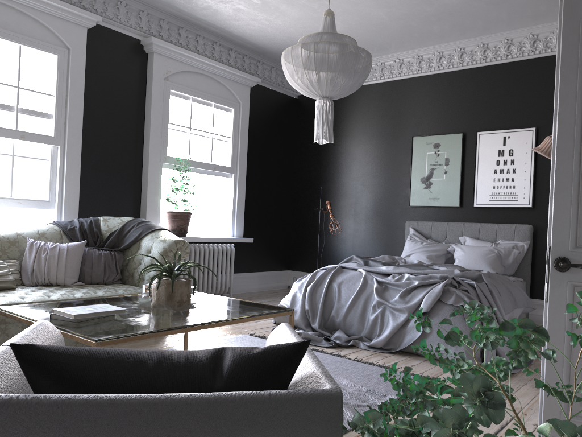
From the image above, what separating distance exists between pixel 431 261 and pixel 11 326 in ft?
16.2

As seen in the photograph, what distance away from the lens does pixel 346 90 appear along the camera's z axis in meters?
4.27

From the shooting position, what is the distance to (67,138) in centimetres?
573

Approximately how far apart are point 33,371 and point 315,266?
7944mm

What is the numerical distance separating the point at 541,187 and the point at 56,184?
6.03 metres

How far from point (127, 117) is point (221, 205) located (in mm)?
2201

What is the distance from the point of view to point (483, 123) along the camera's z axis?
711 centimetres

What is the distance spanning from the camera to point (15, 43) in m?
5.30

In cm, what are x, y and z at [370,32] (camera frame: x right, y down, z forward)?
(112, -276, 709)

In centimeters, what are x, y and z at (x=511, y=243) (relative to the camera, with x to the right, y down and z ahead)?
(291, 20, 663)

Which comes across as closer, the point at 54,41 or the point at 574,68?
the point at 574,68

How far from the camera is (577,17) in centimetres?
257

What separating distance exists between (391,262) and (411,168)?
2.06m

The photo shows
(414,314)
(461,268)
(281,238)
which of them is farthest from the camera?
(281,238)

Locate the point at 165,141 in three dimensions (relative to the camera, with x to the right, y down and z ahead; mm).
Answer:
(-1699, -1181, 6831)

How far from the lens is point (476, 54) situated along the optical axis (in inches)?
282

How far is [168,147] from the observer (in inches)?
272

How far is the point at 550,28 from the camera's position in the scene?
653 cm

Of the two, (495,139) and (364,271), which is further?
(495,139)

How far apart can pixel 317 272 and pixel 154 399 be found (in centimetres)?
481

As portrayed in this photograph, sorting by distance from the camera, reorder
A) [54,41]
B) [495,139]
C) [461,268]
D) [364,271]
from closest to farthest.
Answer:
[364,271] < [54,41] < [461,268] < [495,139]

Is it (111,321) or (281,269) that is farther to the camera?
(281,269)

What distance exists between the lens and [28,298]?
13.4 feet
